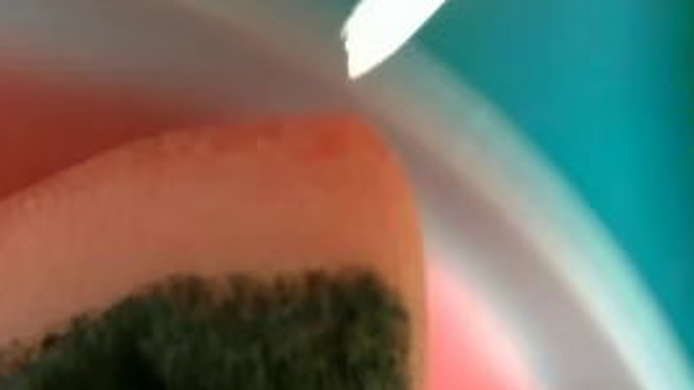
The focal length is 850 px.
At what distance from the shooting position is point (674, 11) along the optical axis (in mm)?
96

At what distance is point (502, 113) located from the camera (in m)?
0.10

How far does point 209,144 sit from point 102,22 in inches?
0.62

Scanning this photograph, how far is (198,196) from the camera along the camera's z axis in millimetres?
79

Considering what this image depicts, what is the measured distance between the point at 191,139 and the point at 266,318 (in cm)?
2.4

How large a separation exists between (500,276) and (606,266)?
1.3 centimetres

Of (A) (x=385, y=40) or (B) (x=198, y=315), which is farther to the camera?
(A) (x=385, y=40)

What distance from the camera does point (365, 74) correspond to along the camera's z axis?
8.9 cm

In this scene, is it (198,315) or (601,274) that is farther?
(601,274)

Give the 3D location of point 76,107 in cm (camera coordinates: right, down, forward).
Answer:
(-2.7, -0.9, 8.4)

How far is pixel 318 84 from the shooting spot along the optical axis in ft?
0.29

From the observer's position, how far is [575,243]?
0.10 meters

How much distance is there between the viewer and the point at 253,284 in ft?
0.23

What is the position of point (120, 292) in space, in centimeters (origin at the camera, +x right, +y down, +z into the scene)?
(-1.9, 0.8, 7.0)

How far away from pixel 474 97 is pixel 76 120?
1.64 inches

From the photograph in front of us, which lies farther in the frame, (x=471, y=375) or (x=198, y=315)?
(x=471, y=375)

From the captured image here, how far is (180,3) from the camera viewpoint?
0.275ft

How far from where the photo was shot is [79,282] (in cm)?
7.2

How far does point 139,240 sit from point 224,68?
0.068ft

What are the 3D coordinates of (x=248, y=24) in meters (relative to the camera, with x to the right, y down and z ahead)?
(-0.010, -0.017, 0.085)

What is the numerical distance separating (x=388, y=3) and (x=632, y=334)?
0.04 m
